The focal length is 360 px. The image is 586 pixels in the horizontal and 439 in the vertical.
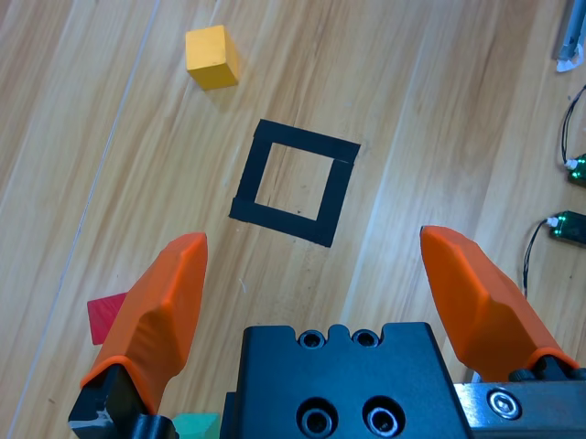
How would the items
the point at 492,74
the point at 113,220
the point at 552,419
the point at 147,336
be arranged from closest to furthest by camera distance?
1. the point at 552,419
2. the point at 147,336
3. the point at 492,74
4. the point at 113,220

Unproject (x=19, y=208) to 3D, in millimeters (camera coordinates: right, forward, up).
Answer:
(-300, 393, 16)

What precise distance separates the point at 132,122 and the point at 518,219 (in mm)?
389

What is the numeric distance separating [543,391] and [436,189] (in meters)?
0.278

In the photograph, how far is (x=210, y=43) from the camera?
0.333 m

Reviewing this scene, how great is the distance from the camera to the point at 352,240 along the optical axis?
33.3cm

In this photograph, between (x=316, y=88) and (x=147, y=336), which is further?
(x=316, y=88)

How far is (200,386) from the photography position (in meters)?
0.341

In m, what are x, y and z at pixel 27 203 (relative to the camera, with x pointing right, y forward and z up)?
(-0.291, 0.392, 0.021)

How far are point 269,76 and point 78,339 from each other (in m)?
0.333

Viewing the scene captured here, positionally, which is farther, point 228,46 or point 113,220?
point 113,220

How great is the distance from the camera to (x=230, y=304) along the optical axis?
1.132 feet

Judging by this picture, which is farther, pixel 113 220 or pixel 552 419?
pixel 113 220

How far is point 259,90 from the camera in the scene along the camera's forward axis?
1.192ft

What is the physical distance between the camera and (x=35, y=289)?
0.380m

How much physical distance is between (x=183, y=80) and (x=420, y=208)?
273mm

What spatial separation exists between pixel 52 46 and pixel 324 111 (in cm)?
32.4

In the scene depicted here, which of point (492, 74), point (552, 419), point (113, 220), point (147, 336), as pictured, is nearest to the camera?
point (552, 419)

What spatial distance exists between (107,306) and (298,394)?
30.6 cm

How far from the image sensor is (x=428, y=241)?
5.14 inches

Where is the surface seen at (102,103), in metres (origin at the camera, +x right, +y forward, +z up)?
(-0.207, 0.390, 0.130)

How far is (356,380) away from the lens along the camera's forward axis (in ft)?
0.222

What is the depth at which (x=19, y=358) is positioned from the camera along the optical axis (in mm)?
374
